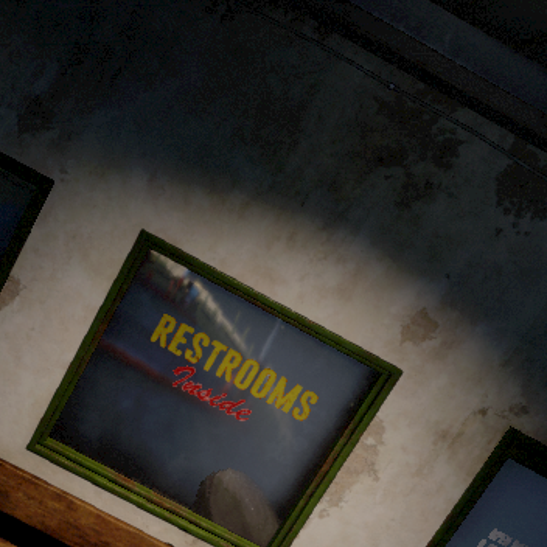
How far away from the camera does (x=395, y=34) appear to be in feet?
7.67

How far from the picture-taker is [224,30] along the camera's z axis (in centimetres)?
252

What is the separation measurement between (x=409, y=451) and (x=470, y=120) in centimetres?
199

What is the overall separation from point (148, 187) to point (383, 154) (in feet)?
4.35

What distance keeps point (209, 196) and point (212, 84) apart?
620 millimetres

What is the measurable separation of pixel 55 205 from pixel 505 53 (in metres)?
2.53

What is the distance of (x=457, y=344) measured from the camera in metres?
3.07

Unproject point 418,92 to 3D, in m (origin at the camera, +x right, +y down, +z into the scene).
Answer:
(0.78, -0.99, 2.65)

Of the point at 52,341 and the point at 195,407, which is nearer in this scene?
the point at 52,341

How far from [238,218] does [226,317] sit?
62 cm

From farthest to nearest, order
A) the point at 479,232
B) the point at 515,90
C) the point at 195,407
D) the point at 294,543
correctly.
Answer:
the point at 294,543 → the point at 195,407 → the point at 479,232 → the point at 515,90

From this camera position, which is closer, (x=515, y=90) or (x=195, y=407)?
(x=515, y=90)

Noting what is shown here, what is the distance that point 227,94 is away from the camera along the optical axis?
8.57 feet

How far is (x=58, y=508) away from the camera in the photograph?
122 inches

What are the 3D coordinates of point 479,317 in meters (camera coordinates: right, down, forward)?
(1.18, 0.23, 3.03)

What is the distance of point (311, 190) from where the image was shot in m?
2.78

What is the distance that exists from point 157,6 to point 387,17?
1.20m

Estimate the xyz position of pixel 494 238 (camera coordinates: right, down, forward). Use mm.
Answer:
(1236, -219, 2900)

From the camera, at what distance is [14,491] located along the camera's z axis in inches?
120

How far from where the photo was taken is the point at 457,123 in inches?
106

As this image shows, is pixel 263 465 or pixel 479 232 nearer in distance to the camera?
pixel 479 232

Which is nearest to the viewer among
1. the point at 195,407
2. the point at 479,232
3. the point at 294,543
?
the point at 479,232

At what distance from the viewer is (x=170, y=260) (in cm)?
292
